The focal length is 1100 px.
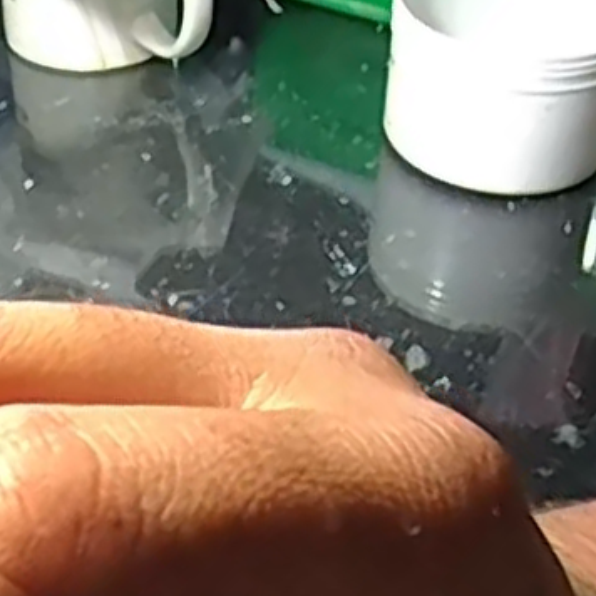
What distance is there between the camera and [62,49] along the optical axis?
0.476m

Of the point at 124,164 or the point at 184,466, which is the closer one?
the point at 184,466

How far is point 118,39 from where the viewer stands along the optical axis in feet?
1.544

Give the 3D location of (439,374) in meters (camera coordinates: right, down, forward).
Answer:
(0.044, 0.023, 0.342)

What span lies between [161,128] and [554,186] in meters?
0.158

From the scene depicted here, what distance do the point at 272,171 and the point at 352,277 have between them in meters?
0.071

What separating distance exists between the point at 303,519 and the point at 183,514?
0.012 meters

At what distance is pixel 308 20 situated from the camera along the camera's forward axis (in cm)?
53.6

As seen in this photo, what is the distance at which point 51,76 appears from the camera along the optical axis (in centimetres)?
48.3

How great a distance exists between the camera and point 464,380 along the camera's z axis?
343mm

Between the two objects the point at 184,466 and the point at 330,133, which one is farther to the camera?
the point at 330,133

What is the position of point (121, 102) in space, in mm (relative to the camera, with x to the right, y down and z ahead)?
(-79, -87, 485)

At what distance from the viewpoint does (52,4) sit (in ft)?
1.519

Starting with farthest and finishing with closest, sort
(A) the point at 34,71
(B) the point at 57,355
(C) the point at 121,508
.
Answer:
(A) the point at 34,71 > (B) the point at 57,355 > (C) the point at 121,508

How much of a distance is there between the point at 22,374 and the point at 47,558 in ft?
0.089

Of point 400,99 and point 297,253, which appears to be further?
point 400,99

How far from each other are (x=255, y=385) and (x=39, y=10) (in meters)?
0.391

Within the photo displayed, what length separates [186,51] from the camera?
0.460 metres

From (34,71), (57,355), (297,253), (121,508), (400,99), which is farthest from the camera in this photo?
(34,71)

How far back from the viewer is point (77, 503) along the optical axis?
83mm

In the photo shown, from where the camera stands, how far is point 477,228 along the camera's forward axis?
40.1 centimetres

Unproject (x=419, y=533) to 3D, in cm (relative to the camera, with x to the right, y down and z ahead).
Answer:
(1.1, 2.2, 10.3)
